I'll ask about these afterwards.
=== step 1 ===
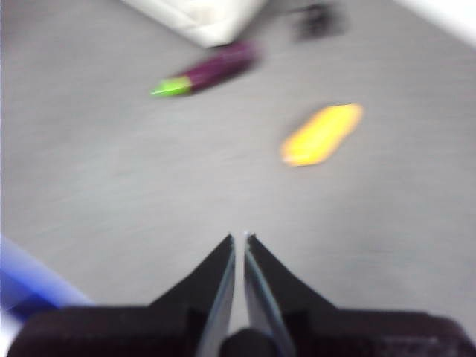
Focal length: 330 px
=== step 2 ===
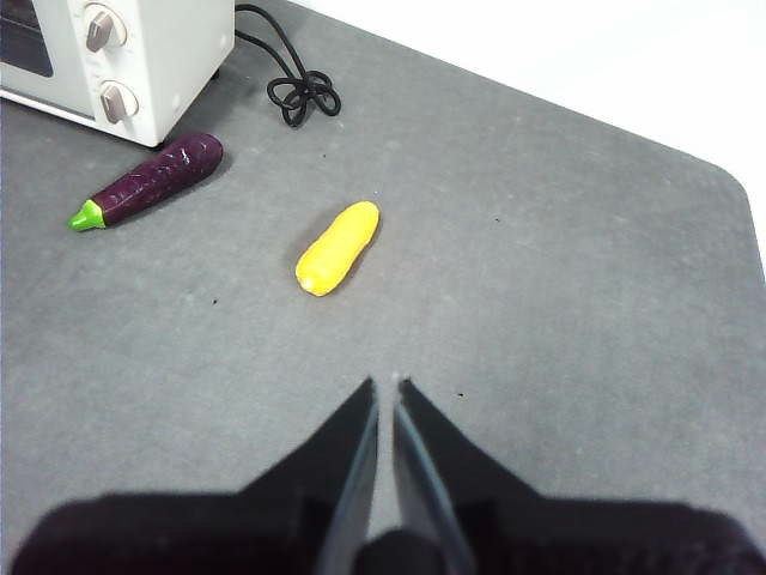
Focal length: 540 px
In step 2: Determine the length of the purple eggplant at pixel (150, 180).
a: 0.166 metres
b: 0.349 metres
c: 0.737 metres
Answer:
a: 0.166 metres
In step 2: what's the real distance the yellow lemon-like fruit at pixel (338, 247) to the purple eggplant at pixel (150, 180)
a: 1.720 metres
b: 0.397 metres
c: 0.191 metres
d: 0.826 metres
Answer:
c: 0.191 metres
